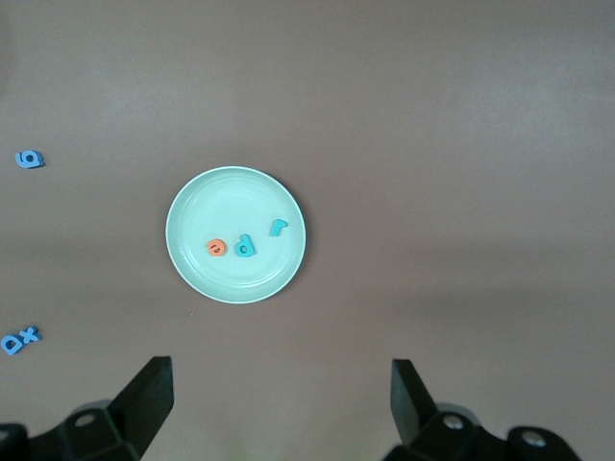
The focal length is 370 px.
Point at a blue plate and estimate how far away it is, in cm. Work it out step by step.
Position in the image: (229, 204)
Opposite edges: (166, 234), (305, 234)
Apparent span = 305 − 166 = 139 px
True span ≈ 19.7 cm
Distance = focal length × true span ÷ apparent span = 370 × 19.7 ÷ 139 = 52.4 cm
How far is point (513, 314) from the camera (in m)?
0.560
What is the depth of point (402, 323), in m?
0.569
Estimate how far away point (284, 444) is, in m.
0.619
